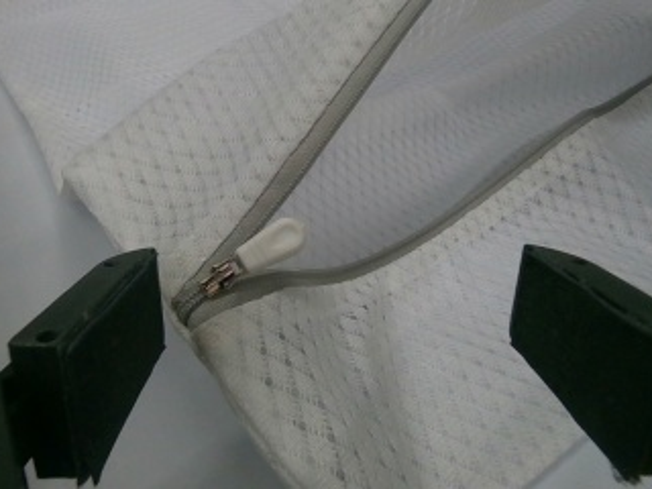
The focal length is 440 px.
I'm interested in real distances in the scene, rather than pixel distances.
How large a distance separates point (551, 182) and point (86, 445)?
208 millimetres

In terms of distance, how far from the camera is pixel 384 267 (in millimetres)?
177

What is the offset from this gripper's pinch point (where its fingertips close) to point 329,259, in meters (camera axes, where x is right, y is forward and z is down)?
(0.000, 0.062, -0.002)

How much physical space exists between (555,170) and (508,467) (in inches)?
5.47

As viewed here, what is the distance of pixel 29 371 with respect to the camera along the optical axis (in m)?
0.06

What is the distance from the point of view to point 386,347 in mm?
156

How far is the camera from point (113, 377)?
0.07m

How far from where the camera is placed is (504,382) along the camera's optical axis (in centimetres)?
14.7

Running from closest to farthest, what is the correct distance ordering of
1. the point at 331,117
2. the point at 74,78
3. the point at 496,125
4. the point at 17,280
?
the point at 331,117 → the point at 17,280 → the point at 496,125 → the point at 74,78

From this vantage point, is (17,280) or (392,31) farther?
(17,280)

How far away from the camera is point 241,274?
0.10m

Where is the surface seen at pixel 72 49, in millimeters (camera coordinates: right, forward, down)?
(-177, 294, -136)

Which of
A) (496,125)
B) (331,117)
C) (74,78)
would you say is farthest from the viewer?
(74,78)

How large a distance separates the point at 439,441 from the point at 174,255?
0.10 meters

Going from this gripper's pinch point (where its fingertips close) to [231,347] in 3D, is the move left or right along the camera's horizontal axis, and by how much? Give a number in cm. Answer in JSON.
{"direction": "left", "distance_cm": 2.3}

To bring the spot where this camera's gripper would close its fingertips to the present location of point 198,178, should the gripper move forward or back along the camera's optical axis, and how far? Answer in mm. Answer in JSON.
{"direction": "forward", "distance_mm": 23}

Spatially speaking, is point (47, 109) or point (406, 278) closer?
point (406, 278)

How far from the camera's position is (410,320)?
163mm

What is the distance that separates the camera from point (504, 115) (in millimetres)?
239

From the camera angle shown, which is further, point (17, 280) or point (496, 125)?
point (496, 125)

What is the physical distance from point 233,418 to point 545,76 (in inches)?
9.74

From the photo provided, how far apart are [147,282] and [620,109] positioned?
0.26 metres

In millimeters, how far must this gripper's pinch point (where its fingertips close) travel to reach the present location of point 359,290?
58

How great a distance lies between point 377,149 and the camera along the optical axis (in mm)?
220

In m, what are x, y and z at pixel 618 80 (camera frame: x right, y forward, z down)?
(0.161, 0.257, -0.091)

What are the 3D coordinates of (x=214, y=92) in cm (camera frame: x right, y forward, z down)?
(-3.9, 15.4, -5.4)

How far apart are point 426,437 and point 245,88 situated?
0.13 metres
